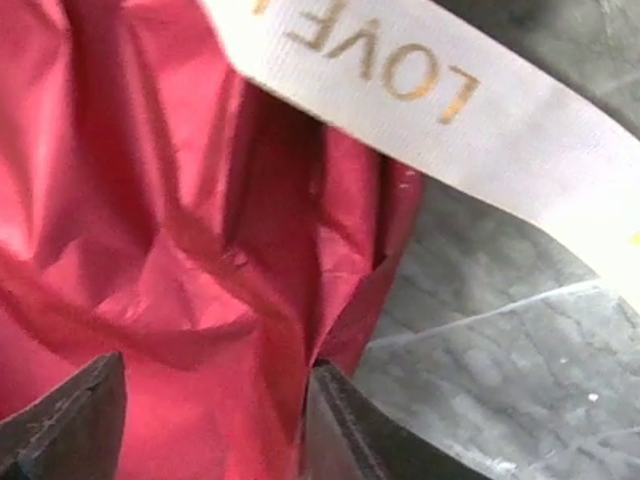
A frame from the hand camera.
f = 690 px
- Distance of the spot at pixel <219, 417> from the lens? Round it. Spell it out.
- Seventeen centimetres.
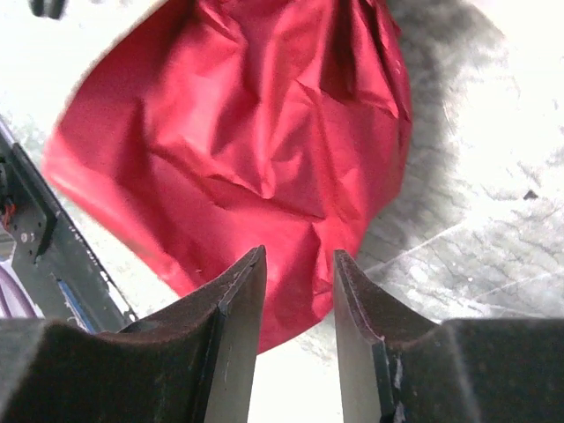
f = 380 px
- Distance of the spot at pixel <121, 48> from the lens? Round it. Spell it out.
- Nineteen centimetres.
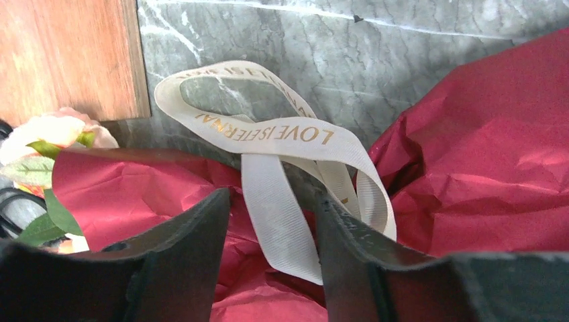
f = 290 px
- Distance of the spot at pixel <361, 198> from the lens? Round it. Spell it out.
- Thirteen centimetres.
